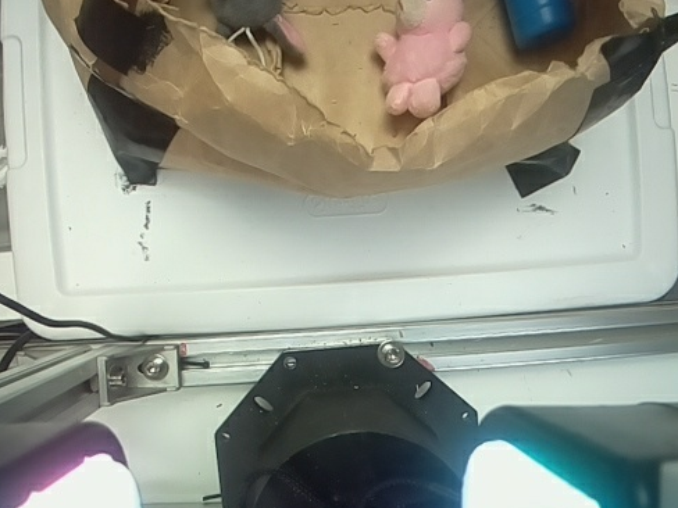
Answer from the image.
> Give a pixel on the white tray, and its distance along the optical axis in m. If it isn't there, say absent.
<349, 249>, 0.295 m
> Tell me how far into the scene point <375, 95> sits, measured from the camera.
0.297 m
> Find an aluminium rail and give the pixel. If it isn't there, say absent.
<238, 354>
> what is distance between point <113, 319> and point <363, 124>
0.207 m
